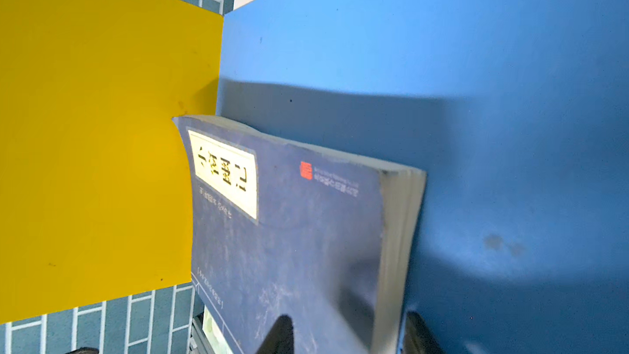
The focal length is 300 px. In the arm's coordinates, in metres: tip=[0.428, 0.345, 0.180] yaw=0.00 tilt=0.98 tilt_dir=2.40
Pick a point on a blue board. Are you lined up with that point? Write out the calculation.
Blue board: at (524, 49)
Spot straight below the gripper: (346, 327)
Gap right in the image: about 0.053 m
Gap up in the image: about 0.074 m
Image right, in the arm's axes = (cos(yaw), sin(yaw)) = (cos(0.00), sin(0.00)) = (1.000, 0.000)
Image up, in the arm's axes = (-sin(yaw), cos(yaw)) = (0.000, 1.000)
Move = gap right * image right + gap up * image up = 0.053 * (1.000, 0.000) + 0.074 * (0.000, 1.000) = (0.053, 0.074) m
New position = tip + move = (0.428, 0.345) + (0.053, 0.074) = (0.481, 0.419) m
Length of the move = sqrt(0.053^2 + 0.074^2) = 0.091 m
Lined up (within 0.02 m)? 0.091 >= 0.02, so no
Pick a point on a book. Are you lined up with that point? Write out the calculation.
Book: at (305, 215)
Spot straight below the gripper: (346, 327)
Gap right in the image: about -0.019 m
Gap up in the image: about 0.033 m
Image right, in the arm's axes = (cos(yaw), sin(yaw)) = (cos(0.00), sin(0.00)) = (1.000, 0.000)
Image up, in the arm's axes = (-sin(yaw), cos(yaw)) = (0.000, 1.000)
Move = gap right * image right + gap up * image up = -0.019 * (1.000, 0.000) + 0.033 * (0.000, 1.000) = (-0.019, 0.033) m
New position = tip + move = (0.428, 0.345) + (-0.019, 0.033) = (0.409, 0.378) m
Length of the move = sqrt((-0.019)^2 + 0.033^2) = 0.038 m
Lined up (within 0.02 m)? 0.038 >= 0.02, so no
